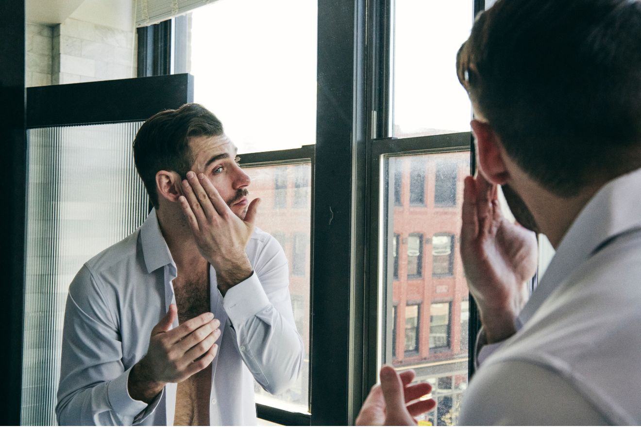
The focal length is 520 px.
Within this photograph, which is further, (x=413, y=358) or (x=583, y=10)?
(x=413, y=358)

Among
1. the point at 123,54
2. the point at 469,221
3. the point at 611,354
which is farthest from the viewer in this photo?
the point at 123,54

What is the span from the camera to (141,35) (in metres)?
2.16

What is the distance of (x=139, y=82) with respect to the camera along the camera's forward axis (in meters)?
1.67

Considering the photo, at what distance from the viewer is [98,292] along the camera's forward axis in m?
1.39

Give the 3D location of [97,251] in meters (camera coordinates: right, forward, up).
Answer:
(-0.74, 1.72, -0.12)

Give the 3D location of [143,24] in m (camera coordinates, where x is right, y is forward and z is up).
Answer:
(-0.71, 2.08, 0.76)

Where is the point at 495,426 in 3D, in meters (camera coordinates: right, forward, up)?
(0.14, 0.43, -0.18)

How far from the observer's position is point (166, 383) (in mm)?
1303

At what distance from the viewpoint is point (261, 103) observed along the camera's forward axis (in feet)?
5.63

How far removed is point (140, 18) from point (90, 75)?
33 centimetres

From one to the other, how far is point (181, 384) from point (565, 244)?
1.15m

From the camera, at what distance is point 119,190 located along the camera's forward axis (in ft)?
5.51

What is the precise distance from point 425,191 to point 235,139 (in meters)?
0.71

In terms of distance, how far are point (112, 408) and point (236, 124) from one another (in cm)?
95

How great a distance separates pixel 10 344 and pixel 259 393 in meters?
0.90

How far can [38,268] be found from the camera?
1831 mm

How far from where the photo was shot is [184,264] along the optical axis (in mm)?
1418

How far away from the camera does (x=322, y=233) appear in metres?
1.44

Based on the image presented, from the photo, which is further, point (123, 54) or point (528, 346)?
point (123, 54)

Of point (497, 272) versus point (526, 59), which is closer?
point (526, 59)

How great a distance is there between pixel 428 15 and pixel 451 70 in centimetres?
17

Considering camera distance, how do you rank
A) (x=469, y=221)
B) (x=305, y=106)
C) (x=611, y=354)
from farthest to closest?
1. (x=305, y=106)
2. (x=469, y=221)
3. (x=611, y=354)
